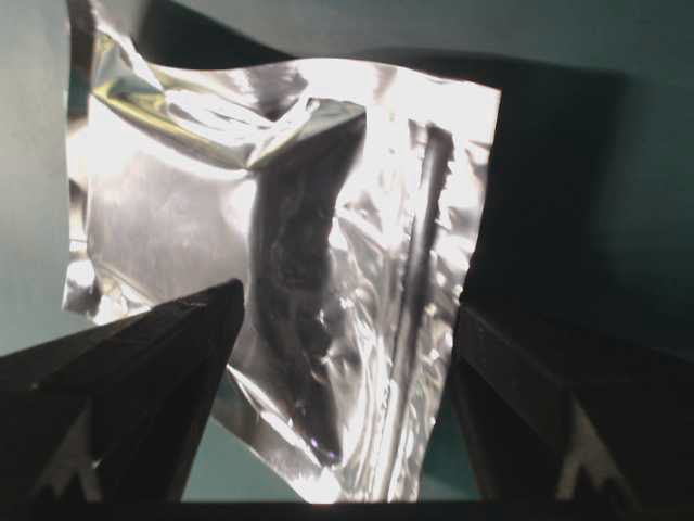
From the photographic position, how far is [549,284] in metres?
0.14

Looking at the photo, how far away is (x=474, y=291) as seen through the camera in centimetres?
14.9

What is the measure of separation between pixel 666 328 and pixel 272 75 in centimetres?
10.4

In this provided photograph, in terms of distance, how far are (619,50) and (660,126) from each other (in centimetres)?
1.6

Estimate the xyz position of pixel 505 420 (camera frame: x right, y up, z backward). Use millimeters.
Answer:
(30, -27, -129)

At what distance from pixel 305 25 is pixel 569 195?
8.4 centimetres

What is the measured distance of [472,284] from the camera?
152 mm

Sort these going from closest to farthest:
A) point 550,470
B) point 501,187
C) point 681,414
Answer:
1. point 681,414
2. point 550,470
3. point 501,187

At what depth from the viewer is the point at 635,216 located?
126 mm

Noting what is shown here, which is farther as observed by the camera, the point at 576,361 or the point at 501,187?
the point at 501,187

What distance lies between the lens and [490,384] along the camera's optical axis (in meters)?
0.13

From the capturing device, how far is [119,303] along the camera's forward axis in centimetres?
23.9

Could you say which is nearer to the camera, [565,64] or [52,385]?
[52,385]

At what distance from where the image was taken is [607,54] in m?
0.13

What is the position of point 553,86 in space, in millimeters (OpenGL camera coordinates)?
(40, 35, -133)

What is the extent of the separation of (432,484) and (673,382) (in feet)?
0.30

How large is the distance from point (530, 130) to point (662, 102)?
2.5cm

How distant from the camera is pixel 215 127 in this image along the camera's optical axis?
19.0cm

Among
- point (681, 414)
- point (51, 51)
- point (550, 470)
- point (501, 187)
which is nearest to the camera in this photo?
point (681, 414)

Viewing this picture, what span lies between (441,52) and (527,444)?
0.08 m

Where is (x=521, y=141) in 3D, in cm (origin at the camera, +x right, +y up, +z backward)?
(3.5, 2.6, -14.0)

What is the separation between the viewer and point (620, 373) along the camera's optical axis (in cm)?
9.3
